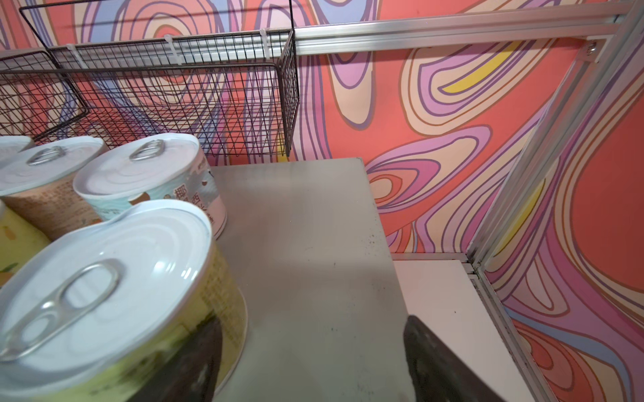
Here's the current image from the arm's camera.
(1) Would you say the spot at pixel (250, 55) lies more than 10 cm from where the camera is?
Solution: Yes
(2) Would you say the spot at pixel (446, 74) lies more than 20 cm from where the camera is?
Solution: Yes
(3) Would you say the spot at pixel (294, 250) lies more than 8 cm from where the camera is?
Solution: Yes
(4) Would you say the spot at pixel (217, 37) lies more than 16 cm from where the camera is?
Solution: Yes
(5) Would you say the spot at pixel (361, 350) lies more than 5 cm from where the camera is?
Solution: Yes
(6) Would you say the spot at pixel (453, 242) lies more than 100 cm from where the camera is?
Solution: No
